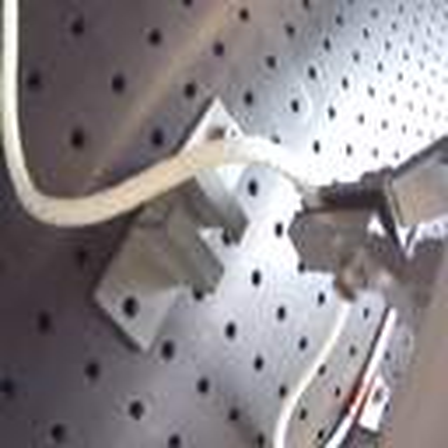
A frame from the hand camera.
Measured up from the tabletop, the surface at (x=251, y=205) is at 0 centimeters.
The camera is 14 centimeters above the tabletop.
